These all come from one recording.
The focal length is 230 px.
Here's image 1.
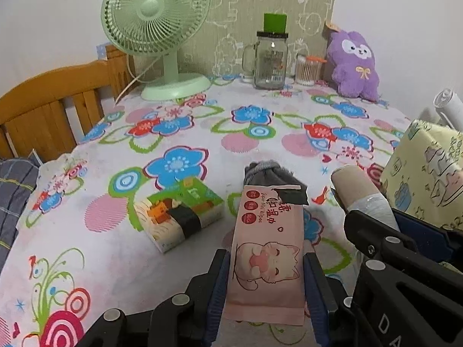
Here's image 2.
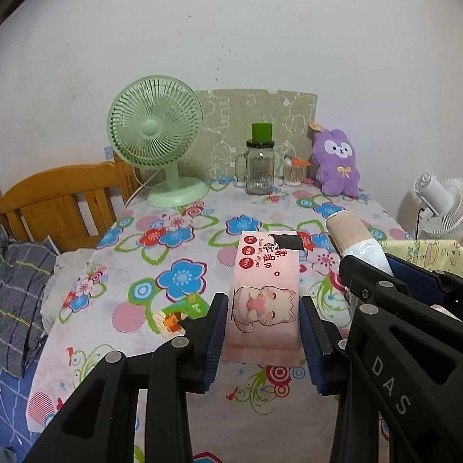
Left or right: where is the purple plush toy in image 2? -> right
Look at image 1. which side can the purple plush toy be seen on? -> right
